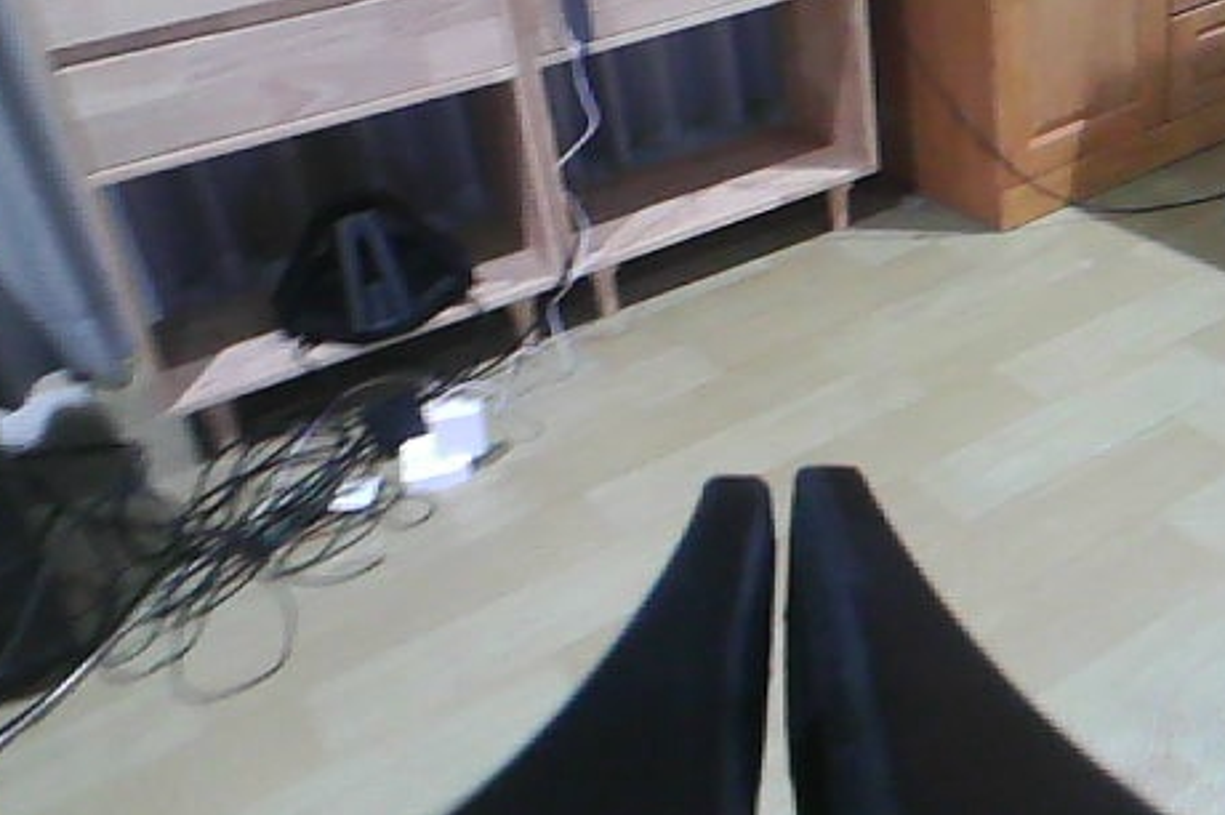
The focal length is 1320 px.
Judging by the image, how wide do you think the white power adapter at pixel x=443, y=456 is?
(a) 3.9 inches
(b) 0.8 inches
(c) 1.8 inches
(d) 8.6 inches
a
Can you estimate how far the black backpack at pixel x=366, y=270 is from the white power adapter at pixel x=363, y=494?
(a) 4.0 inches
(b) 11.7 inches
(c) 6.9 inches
b
